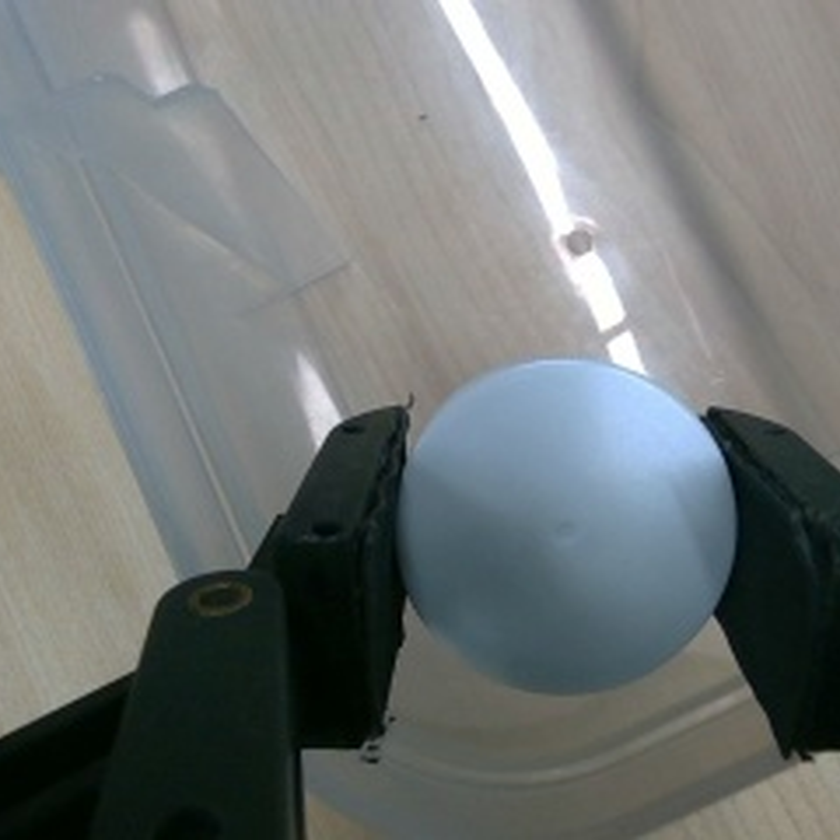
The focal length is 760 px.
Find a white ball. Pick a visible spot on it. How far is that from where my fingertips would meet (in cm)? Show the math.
Where the fingertips would meet: pixel (548, 463), depth ~ 11.2 cm
White ball: pixel (568, 509), depth ~ 8.3 cm
Forward = object depth - fingertip depth = 8.3 - 11.2 = -2.9 cm
Right of the fingertips ~ 0.0 cm
Down from the fingertips ~ 0.3 cm
Straight-line distance = sqrt(forward**2 + right**2 + down**2) = sqrt((-2.9)**2 + 0.0**2 + 0.3**2) = 2.9 cm
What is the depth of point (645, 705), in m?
0.182
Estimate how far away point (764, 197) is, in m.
0.184
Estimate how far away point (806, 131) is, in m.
0.185
